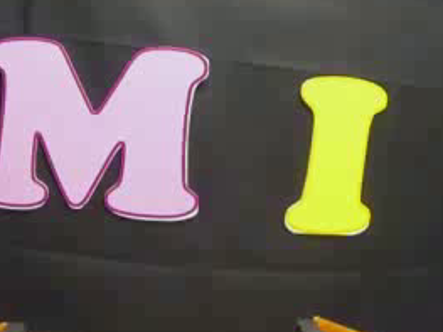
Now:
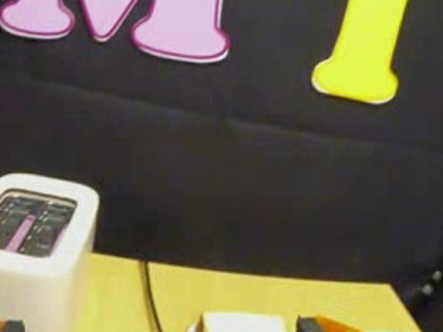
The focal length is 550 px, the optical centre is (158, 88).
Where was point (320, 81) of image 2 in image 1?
[294, 223]
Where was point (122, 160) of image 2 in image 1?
[108, 310]
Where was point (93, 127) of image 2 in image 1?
[77, 284]
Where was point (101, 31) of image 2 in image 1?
[75, 199]
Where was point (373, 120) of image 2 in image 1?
[351, 249]
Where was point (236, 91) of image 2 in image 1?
[211, 243]
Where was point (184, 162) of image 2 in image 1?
[169, 310]
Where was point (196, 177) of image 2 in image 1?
[183, 323]
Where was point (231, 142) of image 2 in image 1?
[213, 288]
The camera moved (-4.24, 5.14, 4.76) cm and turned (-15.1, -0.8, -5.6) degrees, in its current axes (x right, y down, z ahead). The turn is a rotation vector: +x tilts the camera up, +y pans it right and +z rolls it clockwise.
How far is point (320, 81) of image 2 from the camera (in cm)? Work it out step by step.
Same point in image 1: (294, 223)
Lens distortion: too large to triangulate
Depth by eye ≈ 91.3 cm
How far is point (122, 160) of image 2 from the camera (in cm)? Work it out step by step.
Same point in image 1: (108, 310)
Lens distortion: too large to triangulate
Depth by eye ≈ 91.8 cm
